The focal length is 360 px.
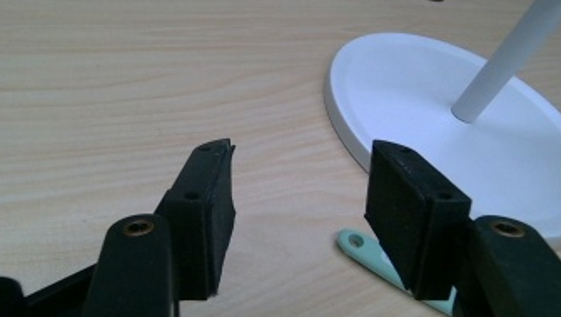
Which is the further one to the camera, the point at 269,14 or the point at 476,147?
the point at 269,14

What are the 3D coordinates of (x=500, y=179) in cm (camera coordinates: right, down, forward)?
(14.2, 1.4, 23.4)

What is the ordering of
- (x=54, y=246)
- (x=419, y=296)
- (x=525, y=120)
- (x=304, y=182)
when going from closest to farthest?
(x=419, y=296)
(x=54, y=246)
(x=304, y=182)
(x=525, y=120)

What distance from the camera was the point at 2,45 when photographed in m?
0.22

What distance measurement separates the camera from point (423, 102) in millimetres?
270

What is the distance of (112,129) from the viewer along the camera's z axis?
7.92 inches

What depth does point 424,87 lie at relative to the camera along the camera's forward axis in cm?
28.5

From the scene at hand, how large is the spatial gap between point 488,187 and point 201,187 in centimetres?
20.7

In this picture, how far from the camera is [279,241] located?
180 mm

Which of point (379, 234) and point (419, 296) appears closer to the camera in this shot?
point (419, 296)

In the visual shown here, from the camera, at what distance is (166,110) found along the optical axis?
21.9 cm

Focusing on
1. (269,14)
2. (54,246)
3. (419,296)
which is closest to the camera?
(419,296)

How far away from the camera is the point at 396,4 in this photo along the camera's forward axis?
407mm

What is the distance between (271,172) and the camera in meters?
0.21

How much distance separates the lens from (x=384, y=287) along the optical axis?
176mm

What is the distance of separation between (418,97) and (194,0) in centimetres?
20.1

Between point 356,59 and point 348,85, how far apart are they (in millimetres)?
39

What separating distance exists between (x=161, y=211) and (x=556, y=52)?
20.10 inches

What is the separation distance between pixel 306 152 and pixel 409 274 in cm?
14.4

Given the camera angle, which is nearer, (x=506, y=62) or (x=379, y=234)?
(x=379, y=234)

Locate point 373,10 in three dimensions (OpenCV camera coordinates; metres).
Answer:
(0.096, -0.153, 0.381)

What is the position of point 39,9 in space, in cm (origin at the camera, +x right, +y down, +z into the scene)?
(-17.0, -10.5, 25.6)

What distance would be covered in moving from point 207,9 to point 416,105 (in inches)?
7.35
